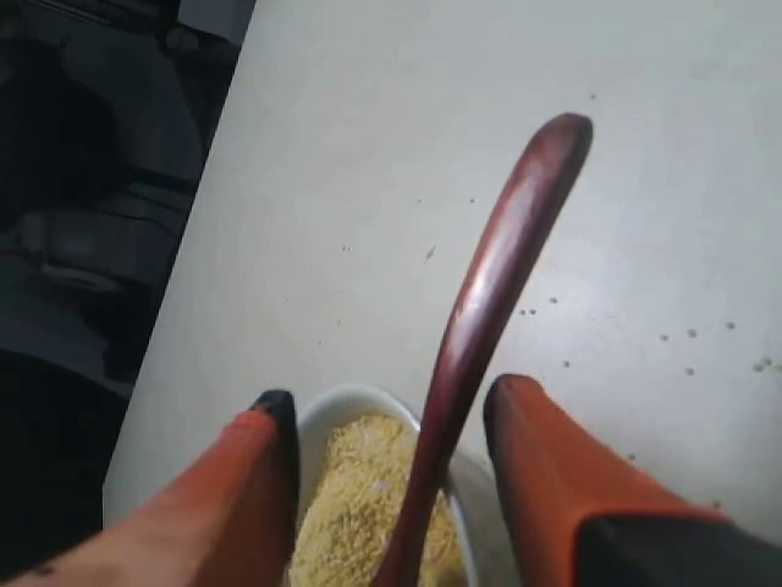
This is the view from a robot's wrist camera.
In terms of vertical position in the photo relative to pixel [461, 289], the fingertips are further down.
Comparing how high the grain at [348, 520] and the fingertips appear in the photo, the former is lower.
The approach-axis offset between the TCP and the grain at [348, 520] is 38 millimeters.
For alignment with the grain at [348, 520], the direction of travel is left.
